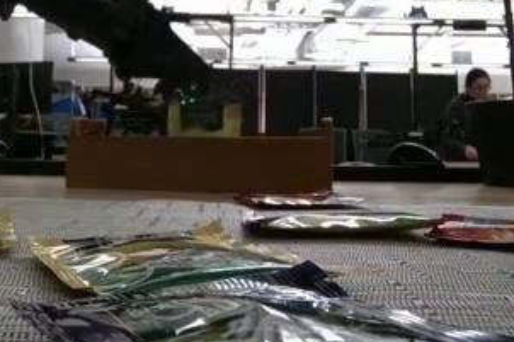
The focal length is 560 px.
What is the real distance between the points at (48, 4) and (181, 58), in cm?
13.6
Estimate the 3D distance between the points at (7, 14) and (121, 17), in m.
0.150
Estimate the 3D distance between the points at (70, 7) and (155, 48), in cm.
8.9
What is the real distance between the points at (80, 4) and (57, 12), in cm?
2.6
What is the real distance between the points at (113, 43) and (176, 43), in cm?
6.0
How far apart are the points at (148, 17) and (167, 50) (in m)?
0.037
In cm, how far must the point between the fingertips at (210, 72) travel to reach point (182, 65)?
3.5
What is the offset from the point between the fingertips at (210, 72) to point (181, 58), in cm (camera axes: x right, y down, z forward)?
-2.8, -1.2, -2.2
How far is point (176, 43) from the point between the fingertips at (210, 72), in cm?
4.7
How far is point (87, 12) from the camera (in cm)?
52.3
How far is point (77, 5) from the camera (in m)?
0.523
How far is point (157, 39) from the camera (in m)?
0.531
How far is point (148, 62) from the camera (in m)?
0.525
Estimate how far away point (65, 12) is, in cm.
52.6
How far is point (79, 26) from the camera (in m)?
0.530
